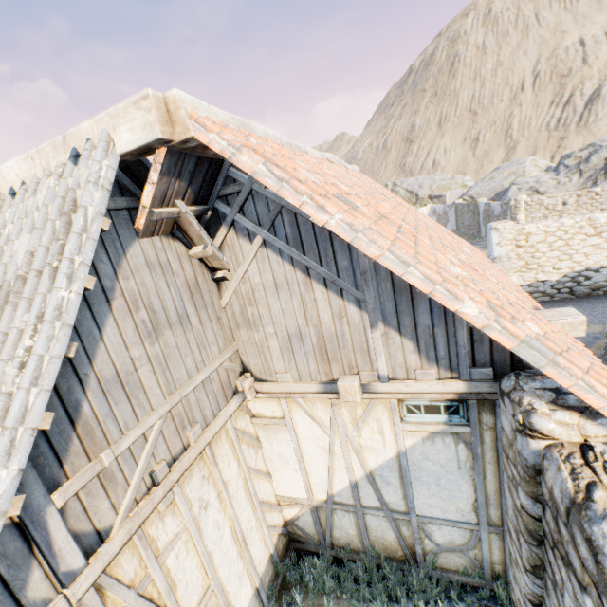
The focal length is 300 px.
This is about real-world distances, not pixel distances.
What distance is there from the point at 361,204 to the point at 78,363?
282cm

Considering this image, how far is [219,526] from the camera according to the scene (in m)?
3.52

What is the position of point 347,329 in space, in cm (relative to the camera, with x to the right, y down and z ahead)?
(47, 28, 327)

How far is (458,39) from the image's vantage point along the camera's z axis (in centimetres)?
7194

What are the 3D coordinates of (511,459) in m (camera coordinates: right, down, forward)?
(1.87, 1.40, 2.73)

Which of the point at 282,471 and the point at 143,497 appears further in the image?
the point at 282,471

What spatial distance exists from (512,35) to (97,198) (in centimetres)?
9302

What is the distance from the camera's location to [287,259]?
10.6ft

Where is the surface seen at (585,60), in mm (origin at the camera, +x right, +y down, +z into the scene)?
(45293, -39051, 48719)

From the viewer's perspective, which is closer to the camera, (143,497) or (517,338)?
(517,338)

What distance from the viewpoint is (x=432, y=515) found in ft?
12.6

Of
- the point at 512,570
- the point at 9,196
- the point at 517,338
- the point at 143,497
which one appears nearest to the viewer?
the point at 517,338

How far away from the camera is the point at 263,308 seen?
3.56 metres

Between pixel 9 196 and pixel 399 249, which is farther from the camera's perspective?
pixel 9 196

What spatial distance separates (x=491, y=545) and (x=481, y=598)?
776mm

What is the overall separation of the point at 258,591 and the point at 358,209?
497cm

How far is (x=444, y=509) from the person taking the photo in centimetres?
376

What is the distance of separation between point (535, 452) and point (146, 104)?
3844 mm

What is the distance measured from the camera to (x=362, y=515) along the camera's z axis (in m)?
4.21

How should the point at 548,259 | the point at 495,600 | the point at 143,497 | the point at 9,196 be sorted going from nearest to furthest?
1. the point at 143,497
2. the point at 9,196
3. the point at 495,600
4. the point at 548,259

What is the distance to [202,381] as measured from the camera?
127 inches

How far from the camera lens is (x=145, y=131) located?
2166 millimetres

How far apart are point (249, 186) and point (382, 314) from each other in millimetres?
1871
